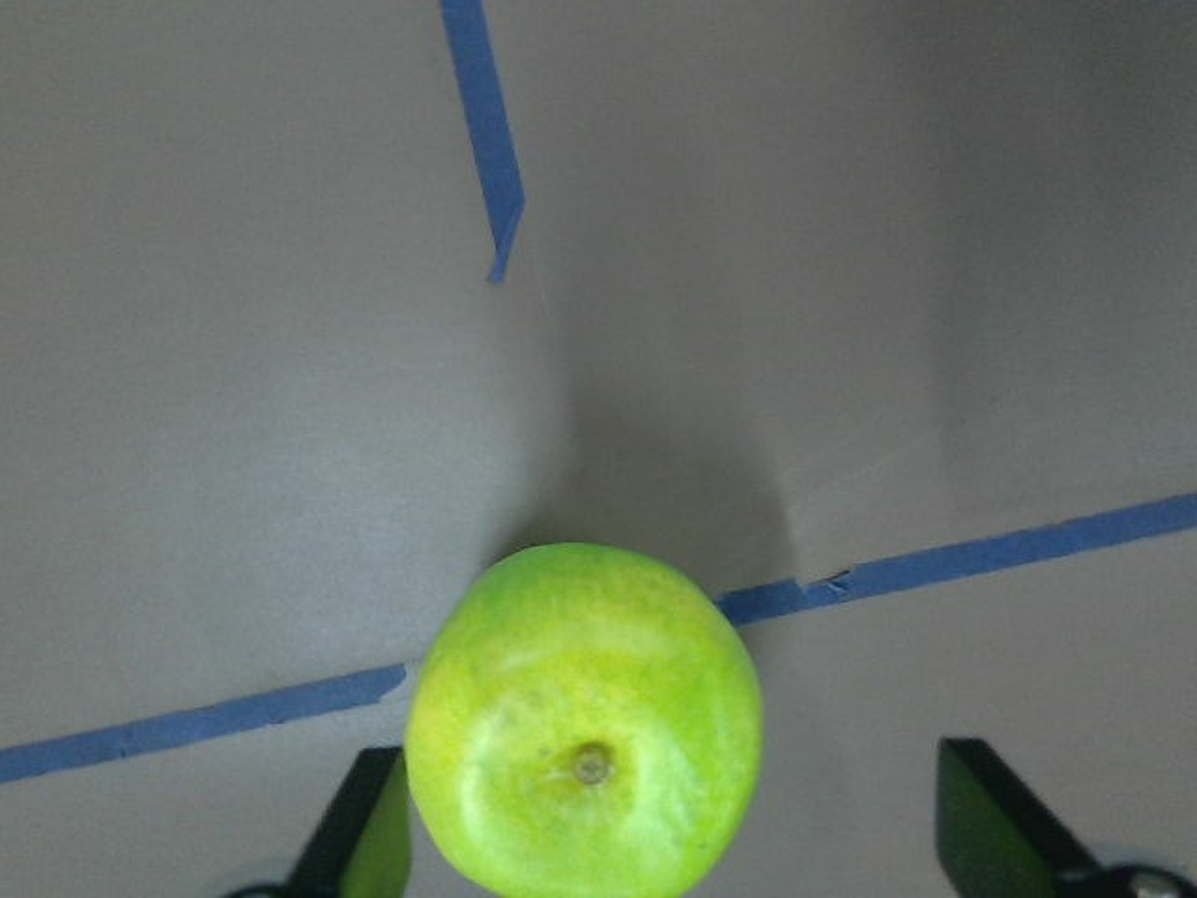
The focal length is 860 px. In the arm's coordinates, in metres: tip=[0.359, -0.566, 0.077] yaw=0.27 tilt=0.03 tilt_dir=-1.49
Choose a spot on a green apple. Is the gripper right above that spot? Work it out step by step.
Green apple: pixel (584, 724)
Where the gripper would land: (662, 728)
Gap right in the picture: about -0.016 m
Gap up in the picture: about 0.001 m
Picture right, in the arm's axes = (cos(yaw), sin(yaw)) = (cos(0.27), sin(0.27)) = (0.964, 0.267)
Picture up, in the arm's axes = (-sin(yaw), cos(yaw)) = (-0.267, 0.964)
Move = gap right * picture right + gap up * picture up = -0.016 * (0.964, 0.267) + 0.001 * (-0.267, 0.964) = (-0.016, -0.003) m
New position = tip + move = (0.359, -0.566) + (-0.016, -0.003) = (0.343, -0.569) m
Length of the move = sqrt((-0.016)^2 + (-0.003)^2) = 0.016 m
Lined up (within 0.02 m)? 0.016 < 0.02, so yes
